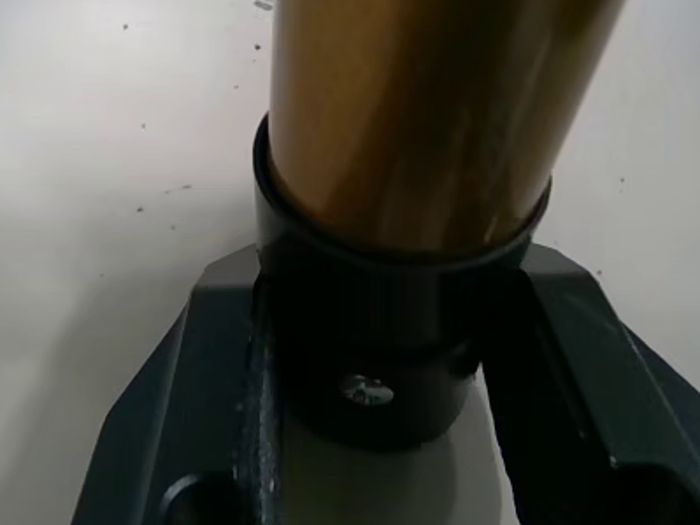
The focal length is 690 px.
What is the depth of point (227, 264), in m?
0.080
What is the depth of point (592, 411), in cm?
6.1
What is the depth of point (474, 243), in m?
0.065
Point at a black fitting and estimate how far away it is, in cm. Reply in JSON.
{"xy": [376, 329], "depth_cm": 7.1}
